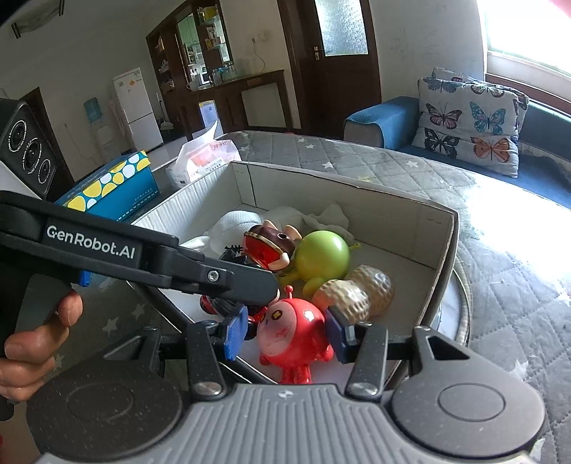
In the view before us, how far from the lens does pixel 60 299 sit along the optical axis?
0.328ft

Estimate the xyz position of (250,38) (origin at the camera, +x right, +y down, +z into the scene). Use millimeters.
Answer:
(-347, -2102, 2057)

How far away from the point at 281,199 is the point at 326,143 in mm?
288

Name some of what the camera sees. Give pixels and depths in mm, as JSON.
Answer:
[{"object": "blue dotted box", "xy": [110, 188], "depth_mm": 392}, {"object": "grey quilted table", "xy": [500, 257], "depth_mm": 221}, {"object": "white cardboard box", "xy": [399, 211], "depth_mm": 229}, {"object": "green ball toy", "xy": [323, 255], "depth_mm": 214}, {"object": "peanut-shaped toy", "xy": [357, 291], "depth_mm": 187}]

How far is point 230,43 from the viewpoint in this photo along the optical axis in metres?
2.241

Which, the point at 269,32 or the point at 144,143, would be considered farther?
the point at 144,143

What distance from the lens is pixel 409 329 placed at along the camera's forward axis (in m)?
0.193

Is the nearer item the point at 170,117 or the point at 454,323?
the point at 454,323

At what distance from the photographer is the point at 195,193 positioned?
311 mm

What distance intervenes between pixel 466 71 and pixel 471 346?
5.985 ft

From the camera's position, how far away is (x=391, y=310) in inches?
8.31

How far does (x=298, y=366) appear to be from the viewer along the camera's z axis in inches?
5.49

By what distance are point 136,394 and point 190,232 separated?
0.964 feet

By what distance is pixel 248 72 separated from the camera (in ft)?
7.749

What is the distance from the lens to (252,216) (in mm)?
270

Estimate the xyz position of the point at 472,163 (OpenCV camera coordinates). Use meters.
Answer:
(0.937, -0.416, 1.036)

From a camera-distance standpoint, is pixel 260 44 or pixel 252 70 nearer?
pixel 260 44

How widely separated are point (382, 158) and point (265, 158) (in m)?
0.235
